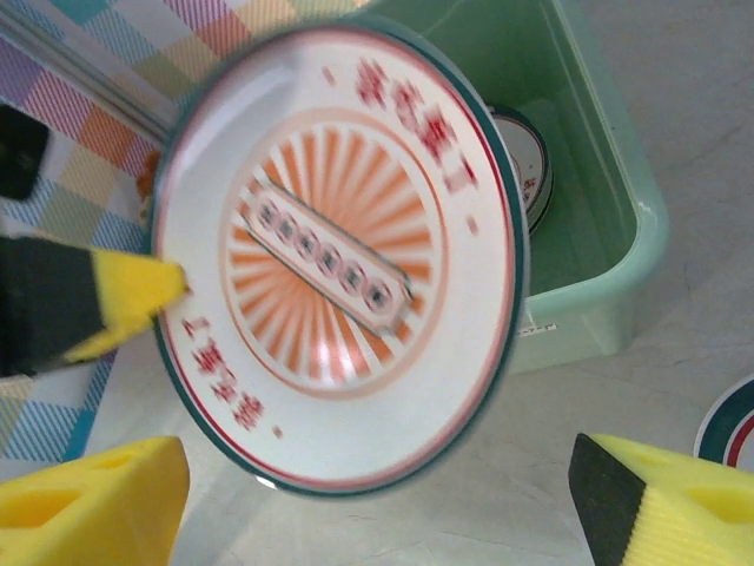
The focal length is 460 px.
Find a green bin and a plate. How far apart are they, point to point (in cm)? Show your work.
Green bin: pixel (530, 56), depth ≈ 47.5 cm
Plate: pixel (338, 212), depth ≈ 18.0 cm
Gap in the image plane ≈ 27.3 cm
Depth gap = 47.5 − 18.0 = 29.5 cm
Total distance = √(gap in the image plane² + depth gap²) = √(27.3² + 29.5²) = 40.2 cm
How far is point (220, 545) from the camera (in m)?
0.52
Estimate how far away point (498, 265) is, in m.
0.14
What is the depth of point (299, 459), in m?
0.18
